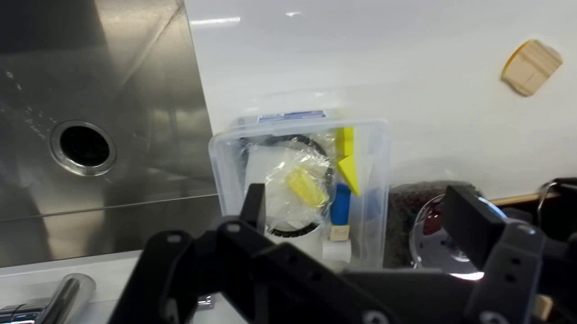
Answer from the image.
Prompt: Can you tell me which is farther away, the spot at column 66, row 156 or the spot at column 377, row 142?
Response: The spot at column 66, row 156.

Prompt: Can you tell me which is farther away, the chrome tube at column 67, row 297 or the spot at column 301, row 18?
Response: The chrome tube at column 67, row 297.

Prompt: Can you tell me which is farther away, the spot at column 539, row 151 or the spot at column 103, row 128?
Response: The spot at column 103, row 128.

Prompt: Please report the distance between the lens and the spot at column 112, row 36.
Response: 54.2 cm.

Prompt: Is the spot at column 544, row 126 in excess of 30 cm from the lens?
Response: Yes.

